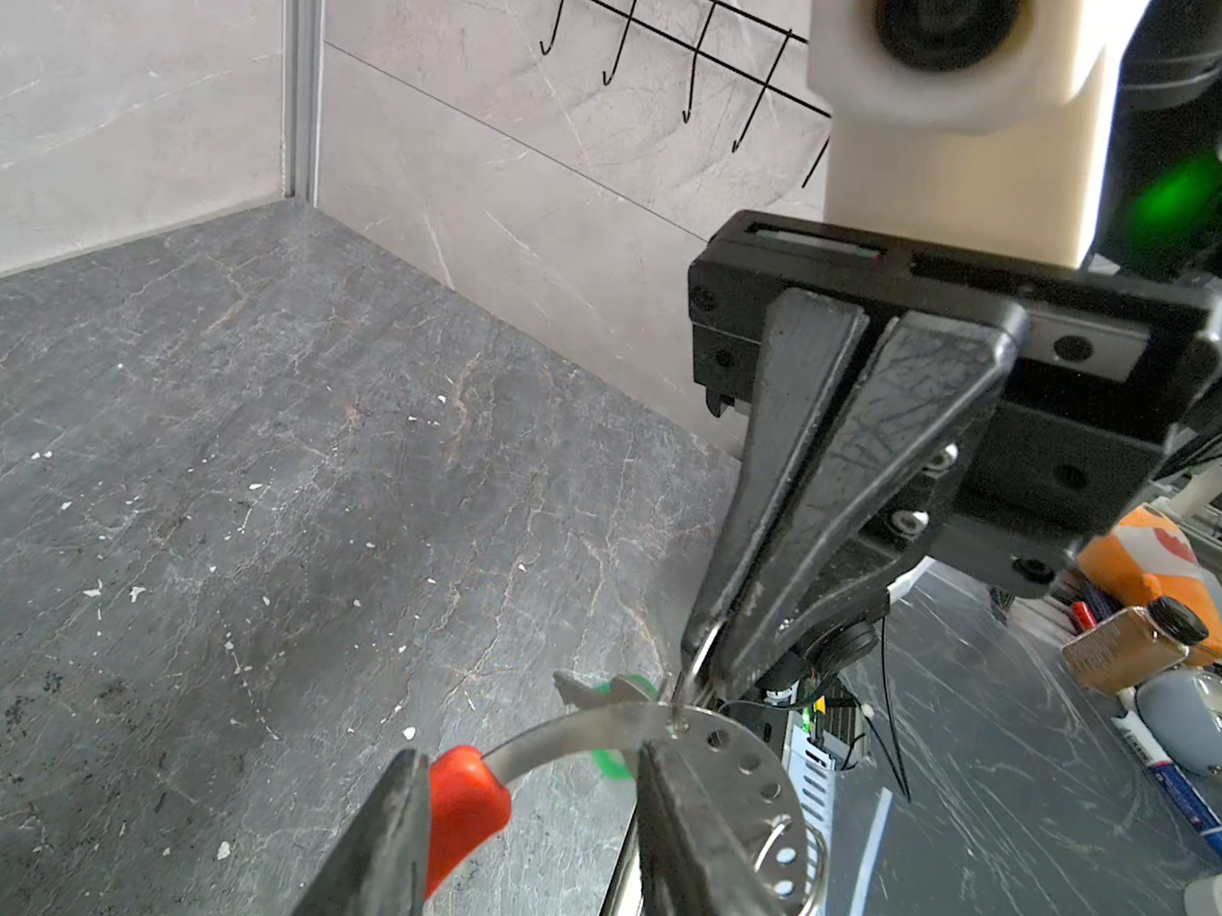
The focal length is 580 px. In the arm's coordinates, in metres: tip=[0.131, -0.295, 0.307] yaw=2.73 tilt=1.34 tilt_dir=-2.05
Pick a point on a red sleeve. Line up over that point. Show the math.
Red sleeve: pixel (465, 802)
Spot straight below the gripper: (507, 826)
Offset right in the image ≈ -0.008 m
Offset up in the image ≈ 0.002 m
Image right, in the arm's axes = (cos(yaw), sin(yaw)) = (cos(2.73), sin(2.73)) = (-0.916, 0.400)
Image up, in the arm's axes = (-sin(yaw), cos(yaw)) = (-0.400, -0.916)
Move = offset right × image right + offset up × image up = -0.008 × (-0.916, 0.400) + 0.002 × (-0.400, -0.916) = (0.007, -0.005) m
Target = tip + move = (0.131, -0.295) + (0.007, -0.005) = (0.138, -0.300) m
Length of the move = √(0.007² + (-0.005)²) = 0.009 m
Already lined up (within 0.02 m)? 0.009 < 0.02, so yes
